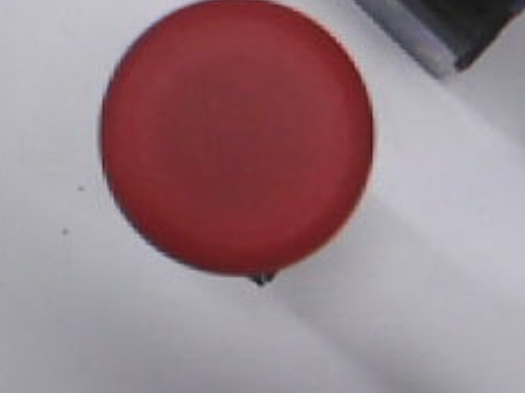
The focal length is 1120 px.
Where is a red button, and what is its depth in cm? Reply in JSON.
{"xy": [239, 114], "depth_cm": 15.4}
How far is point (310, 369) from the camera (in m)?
0.23
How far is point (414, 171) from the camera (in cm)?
23.2
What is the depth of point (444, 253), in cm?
23.3
